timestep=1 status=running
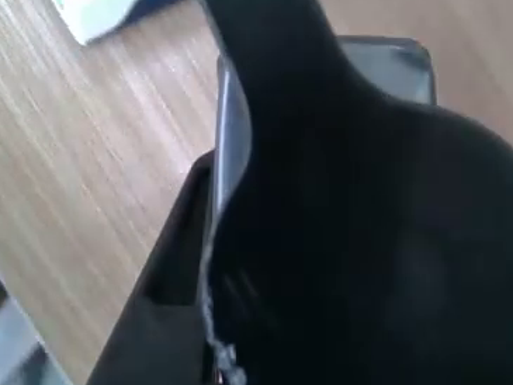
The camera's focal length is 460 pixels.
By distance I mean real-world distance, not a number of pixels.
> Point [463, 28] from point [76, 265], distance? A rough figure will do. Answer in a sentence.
The direct distance between point [463, 28] and point [76, 265] works out to 29 cm.
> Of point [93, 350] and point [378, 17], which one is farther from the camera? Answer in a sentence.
Ranking point [378, 17] and point [93, 350] by depth, the farther comes out as point [378, 17].
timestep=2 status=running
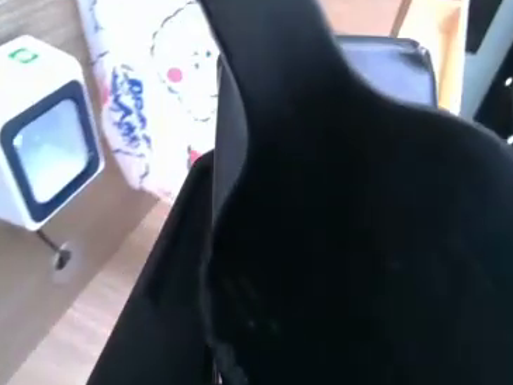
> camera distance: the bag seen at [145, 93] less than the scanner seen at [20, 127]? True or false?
false
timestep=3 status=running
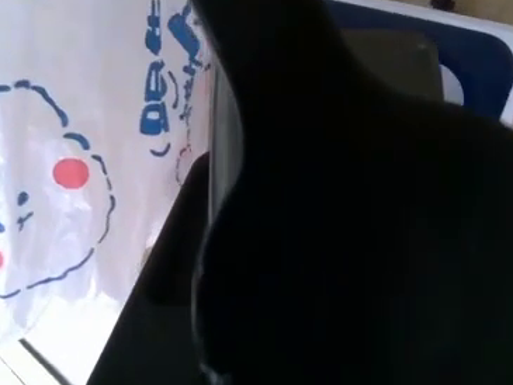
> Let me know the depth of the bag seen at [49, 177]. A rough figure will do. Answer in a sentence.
The z-distance from the camera to the bag seen at [49, 177] is 19 cm.
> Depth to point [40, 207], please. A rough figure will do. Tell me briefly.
Point [40, 207] has a depth from the camera of 19 cm.
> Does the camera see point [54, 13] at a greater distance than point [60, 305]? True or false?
false
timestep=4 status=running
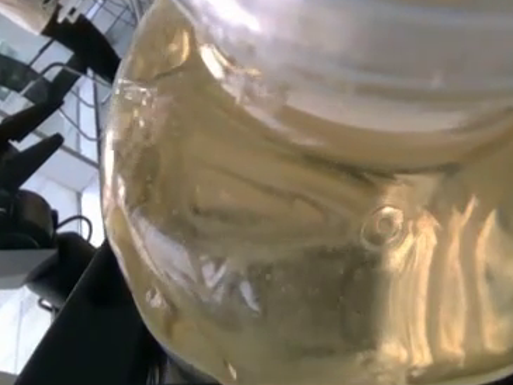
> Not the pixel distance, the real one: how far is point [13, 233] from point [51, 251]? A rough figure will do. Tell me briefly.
Point [13, 233] and point [51, 251] sit about 5 cm from each other.
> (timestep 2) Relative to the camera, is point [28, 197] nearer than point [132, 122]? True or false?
true
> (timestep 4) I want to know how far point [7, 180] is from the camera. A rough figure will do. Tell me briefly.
The camera sees point [7, 180] at a depth of 47 cm.
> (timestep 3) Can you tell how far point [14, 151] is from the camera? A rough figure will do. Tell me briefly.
Point [14, 151] sits 17 cm from the camera.
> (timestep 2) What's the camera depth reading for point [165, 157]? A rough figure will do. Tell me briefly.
The depth of point [165, 157] is 47 cm.
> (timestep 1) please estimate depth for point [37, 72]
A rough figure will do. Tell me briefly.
From the lens, point [37, 72] is about 25 cm away.
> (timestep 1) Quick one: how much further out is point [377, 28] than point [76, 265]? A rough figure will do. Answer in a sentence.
From the viewpoint, point [377, 28] is farther than point [76, 265] by approximately 6 cm.
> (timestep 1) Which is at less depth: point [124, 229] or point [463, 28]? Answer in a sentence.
Looking at point [124, 229] and point [463, 28], what sits nearer the lens is point [124, 229].
